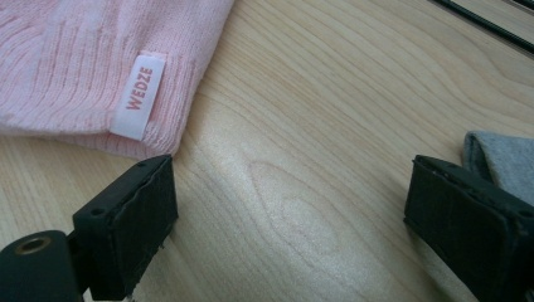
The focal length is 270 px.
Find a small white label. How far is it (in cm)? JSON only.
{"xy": [132, 113], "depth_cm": 9.5}
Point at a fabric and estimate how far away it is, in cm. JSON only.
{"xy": [73, 42], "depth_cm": 10.5}
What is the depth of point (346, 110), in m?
0.120
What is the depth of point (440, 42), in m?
0.140
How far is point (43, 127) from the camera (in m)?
0.099
